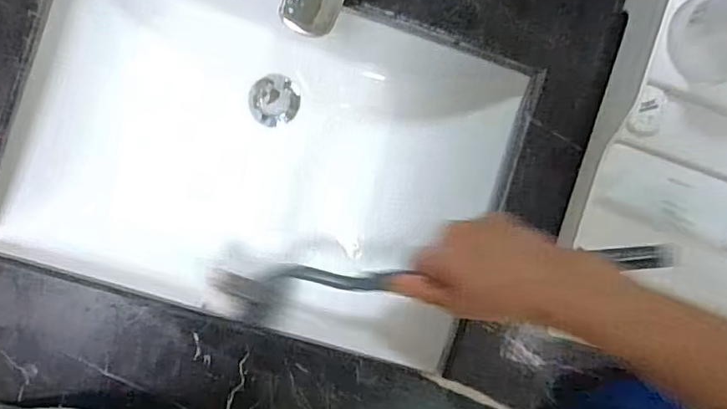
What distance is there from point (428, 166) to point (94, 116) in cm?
36.0

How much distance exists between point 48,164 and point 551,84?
47.7 cm

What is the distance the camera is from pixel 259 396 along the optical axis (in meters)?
0.473

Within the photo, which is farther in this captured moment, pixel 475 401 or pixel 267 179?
pixel 267 179

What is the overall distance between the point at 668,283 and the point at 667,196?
7.7cm

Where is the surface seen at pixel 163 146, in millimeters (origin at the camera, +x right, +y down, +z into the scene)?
(-223, -64, 565)

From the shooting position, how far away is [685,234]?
20.81 inches

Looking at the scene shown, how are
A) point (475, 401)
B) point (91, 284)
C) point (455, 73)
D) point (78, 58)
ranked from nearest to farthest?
1. point (91, 284)
2. point (78, 58)
3. point (475, 401)
4. point (455, 73)

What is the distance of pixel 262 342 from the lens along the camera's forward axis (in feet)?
1.552

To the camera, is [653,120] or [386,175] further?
[386,175]

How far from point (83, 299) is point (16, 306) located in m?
0.056

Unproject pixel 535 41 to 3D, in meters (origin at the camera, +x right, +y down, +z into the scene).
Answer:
(0.151, -0.148, 0.508)

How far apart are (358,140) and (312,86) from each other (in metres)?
0.082

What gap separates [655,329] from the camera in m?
0.342

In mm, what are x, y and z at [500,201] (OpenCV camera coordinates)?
(122, -3, 521)

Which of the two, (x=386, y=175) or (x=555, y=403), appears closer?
(x=555, y=403)

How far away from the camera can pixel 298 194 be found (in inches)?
24.58

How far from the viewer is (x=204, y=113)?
0.584 m

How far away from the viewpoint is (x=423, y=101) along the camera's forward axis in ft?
1.990

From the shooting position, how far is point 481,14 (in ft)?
1.623

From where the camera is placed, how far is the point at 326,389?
1.617 feet

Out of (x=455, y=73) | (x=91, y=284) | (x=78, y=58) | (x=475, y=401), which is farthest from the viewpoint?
(x=455, y=73)

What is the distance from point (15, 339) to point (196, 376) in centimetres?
15.7
